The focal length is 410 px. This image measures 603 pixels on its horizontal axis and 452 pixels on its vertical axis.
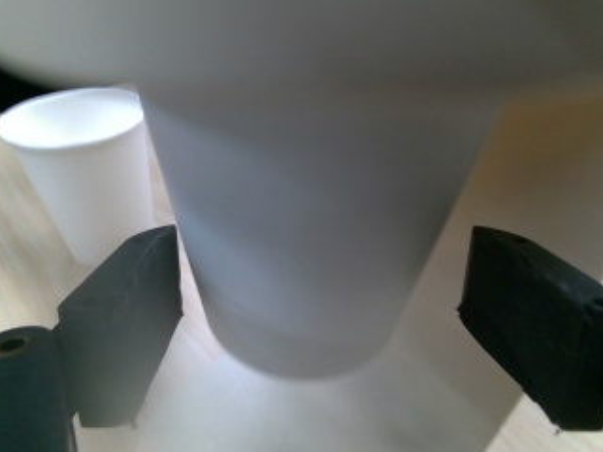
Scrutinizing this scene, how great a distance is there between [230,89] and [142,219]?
234 millimetres

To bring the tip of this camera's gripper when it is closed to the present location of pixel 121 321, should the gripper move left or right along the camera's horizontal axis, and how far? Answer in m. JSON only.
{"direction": "left", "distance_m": 0.035}

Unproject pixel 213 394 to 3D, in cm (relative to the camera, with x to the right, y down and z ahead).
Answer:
(-4.3, 8.3, 19.9)

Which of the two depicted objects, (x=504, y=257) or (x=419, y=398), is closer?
(x=504, y=257)

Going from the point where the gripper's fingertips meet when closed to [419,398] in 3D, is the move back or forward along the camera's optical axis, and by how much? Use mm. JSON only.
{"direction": "forward", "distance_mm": 86}

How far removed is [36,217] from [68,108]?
0.105 meters

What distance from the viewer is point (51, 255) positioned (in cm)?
26.9

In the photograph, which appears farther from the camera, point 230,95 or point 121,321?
point 121,321

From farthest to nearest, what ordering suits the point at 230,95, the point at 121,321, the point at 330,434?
1. the point at 330,434
2. the point at 121,321
3. the point at 230,95

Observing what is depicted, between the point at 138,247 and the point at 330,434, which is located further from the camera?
the point at 330,434

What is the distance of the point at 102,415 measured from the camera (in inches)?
2.67

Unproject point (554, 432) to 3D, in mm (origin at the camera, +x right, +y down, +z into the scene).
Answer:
(118, 96, 194)

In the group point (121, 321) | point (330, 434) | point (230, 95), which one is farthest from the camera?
point (330, 434)

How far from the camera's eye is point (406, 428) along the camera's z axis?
0.614ft

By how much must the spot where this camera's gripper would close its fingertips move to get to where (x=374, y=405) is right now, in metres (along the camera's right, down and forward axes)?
(0.030, 0.077, 0.081)

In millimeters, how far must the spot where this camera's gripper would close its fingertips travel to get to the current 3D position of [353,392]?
114

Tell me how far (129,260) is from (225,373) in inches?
5.84

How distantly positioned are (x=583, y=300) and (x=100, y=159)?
0.717 ft

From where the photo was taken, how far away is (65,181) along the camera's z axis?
21.5 cm

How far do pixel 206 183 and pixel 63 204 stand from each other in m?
0.208

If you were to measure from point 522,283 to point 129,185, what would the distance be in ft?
0.713

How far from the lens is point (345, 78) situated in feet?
0.145

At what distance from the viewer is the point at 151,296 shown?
0.081 meters

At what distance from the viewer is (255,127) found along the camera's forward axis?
0.162 feet

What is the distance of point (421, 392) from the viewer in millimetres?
201

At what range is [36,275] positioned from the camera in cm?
25.2

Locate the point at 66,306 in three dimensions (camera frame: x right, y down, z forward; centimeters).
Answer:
(-3.8, 1.3, 6.5)
